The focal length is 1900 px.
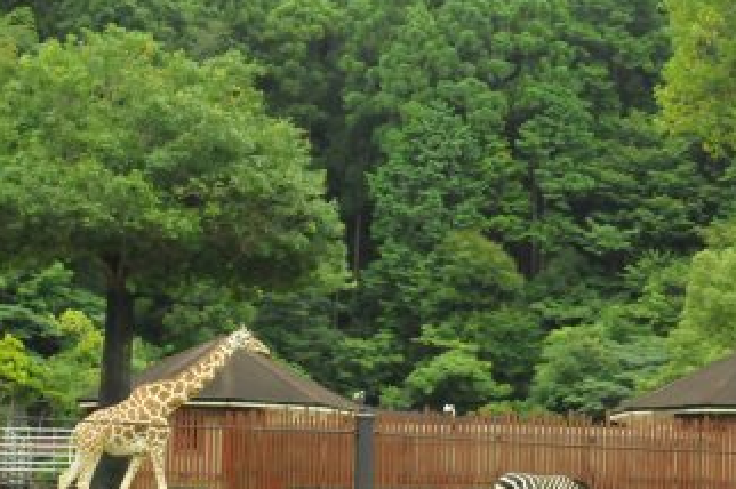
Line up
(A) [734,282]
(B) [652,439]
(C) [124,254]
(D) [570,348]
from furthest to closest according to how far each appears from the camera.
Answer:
(D) [570,348] → (A) [734,282] → (C) [124,254] → (B) [652,439]

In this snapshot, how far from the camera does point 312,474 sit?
35920 mm

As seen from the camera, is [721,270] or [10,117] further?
[721,270]

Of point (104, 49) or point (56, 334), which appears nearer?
point (104, 49)

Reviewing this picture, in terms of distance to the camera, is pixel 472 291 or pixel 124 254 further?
pixel 472 291

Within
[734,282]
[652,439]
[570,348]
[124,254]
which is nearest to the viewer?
[652,439]

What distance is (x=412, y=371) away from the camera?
77.5 meters

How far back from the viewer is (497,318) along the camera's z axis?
76.6 metres

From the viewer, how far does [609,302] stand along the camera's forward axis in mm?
79282

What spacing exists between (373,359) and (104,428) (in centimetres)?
4924

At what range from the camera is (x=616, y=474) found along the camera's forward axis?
27.2 m

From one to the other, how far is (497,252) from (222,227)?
43954 mm

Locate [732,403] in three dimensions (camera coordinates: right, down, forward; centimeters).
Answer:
(726, 316, 3744)

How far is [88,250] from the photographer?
34.4 m

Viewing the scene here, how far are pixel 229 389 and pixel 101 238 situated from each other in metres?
6.79

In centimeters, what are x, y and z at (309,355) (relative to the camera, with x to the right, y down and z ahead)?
(-238, 454, 7775)

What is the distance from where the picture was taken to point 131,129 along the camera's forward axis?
3506 centimetres

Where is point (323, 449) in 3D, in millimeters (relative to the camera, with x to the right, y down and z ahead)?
(-861, 3943, 36525)

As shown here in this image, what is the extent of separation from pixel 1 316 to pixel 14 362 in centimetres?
566

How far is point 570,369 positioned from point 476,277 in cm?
928

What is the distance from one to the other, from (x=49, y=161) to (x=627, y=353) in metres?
38.7

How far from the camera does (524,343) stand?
3029 inches

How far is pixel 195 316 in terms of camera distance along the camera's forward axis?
72452 mm
